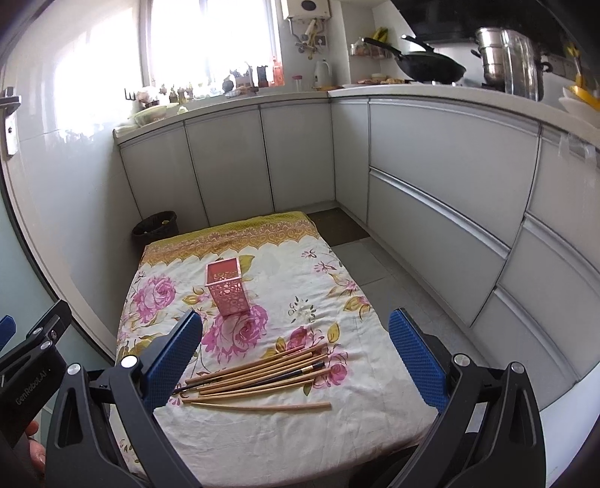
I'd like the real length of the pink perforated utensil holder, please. 12.0 centimeters
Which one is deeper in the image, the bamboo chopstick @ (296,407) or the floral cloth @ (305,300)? the floral cloth
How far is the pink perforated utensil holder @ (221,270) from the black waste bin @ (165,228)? 66.2 centimeters
